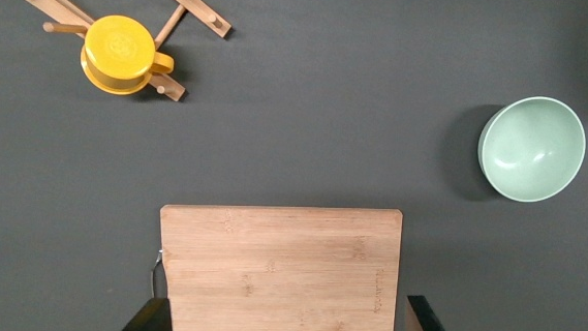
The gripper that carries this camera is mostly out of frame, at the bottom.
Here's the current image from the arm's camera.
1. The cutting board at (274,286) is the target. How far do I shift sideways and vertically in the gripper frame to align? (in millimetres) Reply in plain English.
Aligning the claw with the cutting board at (274,286) in gripper coordinates takes 48 millimetres to the left and 135 millimetres down.
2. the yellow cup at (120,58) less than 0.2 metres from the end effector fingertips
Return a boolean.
false
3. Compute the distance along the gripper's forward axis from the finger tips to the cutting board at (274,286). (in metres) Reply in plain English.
In the gripper's forward direction, the gap from the tips to the cutting board at (274,286) measures 0.391 metres.
